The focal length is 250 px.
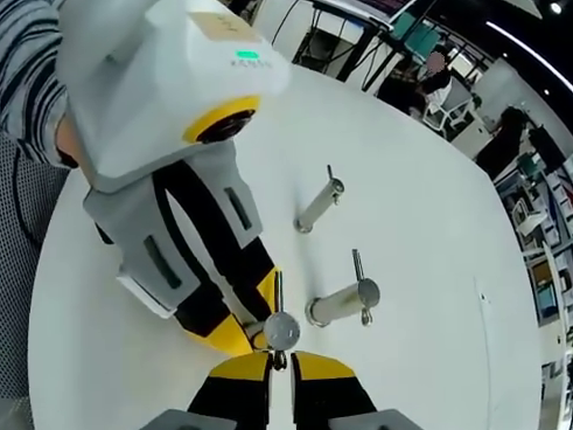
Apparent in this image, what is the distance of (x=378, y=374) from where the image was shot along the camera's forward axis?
0.178 m

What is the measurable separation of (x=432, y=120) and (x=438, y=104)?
18.9cm

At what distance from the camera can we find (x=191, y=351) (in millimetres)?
137

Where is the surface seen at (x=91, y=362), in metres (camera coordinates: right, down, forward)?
(-0.129, 0.094, 0.102)

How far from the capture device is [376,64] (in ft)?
5.100

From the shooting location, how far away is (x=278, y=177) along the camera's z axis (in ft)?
0.817

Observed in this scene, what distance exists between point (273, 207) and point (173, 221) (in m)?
0.131

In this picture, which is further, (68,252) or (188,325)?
(68,252)

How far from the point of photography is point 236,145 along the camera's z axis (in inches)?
9.87

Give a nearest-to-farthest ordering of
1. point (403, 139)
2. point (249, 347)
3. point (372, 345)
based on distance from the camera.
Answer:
point (249, 347), point (372, 345), point (403, 139)

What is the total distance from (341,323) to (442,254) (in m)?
0.221

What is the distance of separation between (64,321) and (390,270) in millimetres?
300

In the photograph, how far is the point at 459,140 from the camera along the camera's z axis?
270.4 cm

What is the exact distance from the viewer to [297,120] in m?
0.319

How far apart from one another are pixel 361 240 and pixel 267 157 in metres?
0.131

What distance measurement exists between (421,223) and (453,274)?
0.092 m

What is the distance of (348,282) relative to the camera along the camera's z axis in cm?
21.6

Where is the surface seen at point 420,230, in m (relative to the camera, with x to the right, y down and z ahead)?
(0.187, 0.017, 0.308)

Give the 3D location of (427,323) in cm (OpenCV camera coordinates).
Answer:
(16.6, 11.8, 23.1)

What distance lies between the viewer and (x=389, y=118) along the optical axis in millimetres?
478

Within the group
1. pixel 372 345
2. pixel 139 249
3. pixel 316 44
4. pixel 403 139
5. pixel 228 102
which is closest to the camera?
pixel 228 102

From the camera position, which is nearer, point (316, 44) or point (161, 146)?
point (161, 146)

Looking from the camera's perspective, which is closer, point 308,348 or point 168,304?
point 168,304
